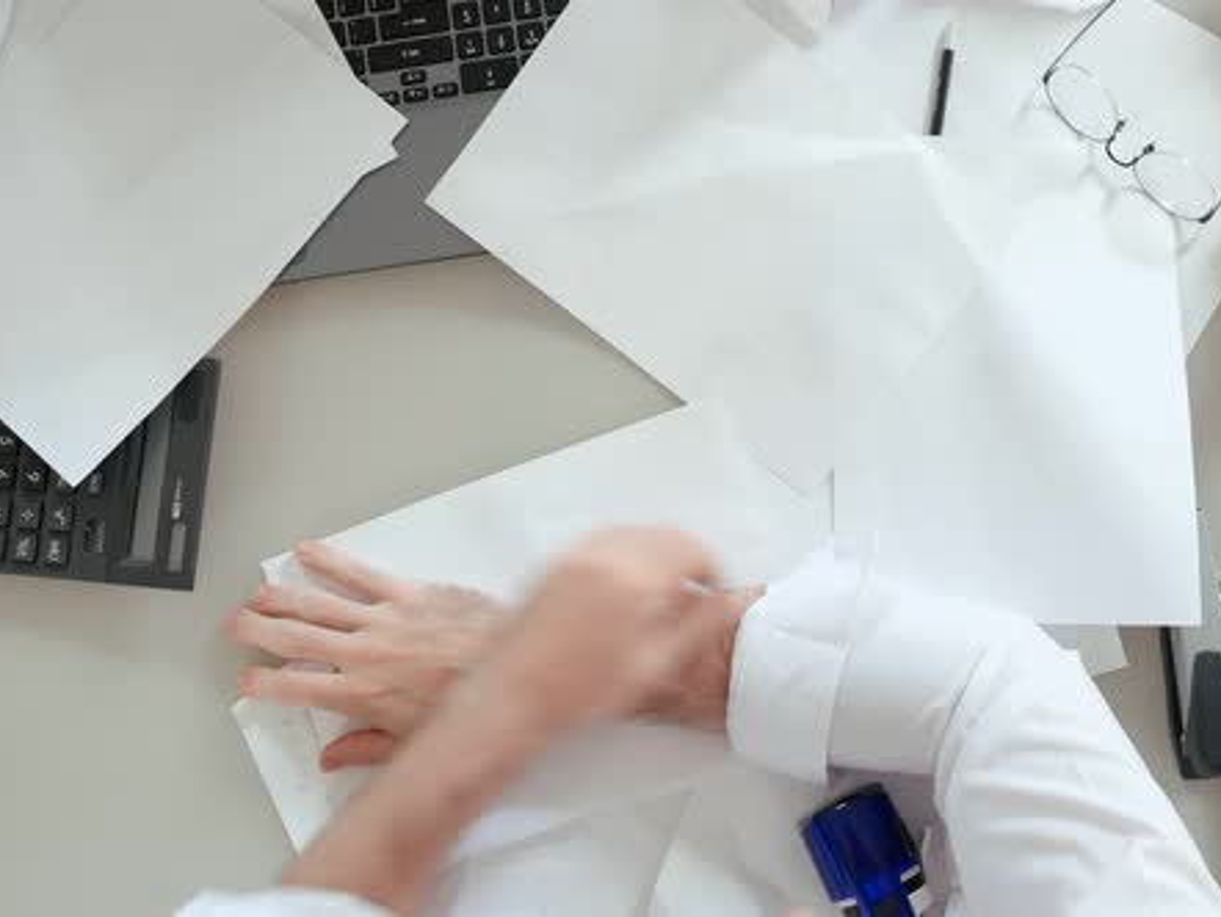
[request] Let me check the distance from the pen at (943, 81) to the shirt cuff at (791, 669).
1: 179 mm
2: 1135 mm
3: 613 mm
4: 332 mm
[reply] 4
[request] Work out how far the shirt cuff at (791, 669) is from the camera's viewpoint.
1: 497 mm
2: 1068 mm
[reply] 2
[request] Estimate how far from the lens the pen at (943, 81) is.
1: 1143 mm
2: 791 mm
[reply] 1
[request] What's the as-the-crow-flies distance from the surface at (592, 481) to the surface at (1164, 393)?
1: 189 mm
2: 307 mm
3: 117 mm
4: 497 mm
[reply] 2
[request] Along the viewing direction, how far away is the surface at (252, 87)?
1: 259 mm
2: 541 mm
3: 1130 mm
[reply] 3
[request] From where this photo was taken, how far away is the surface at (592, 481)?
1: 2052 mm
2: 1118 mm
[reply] 2
